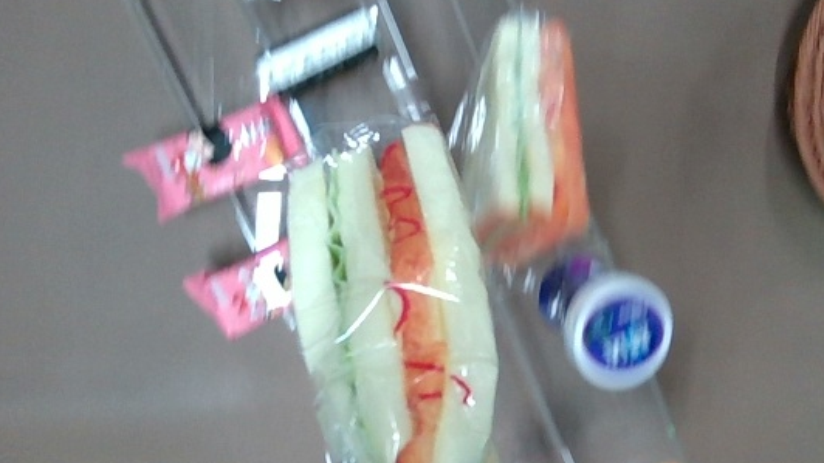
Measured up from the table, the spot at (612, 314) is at 231 mm.
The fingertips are 376 mm off the table.
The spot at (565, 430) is 22 mm above the table.
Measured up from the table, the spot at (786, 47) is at 0 mm.
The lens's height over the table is 517 mm.
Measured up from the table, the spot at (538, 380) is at 20 mm.
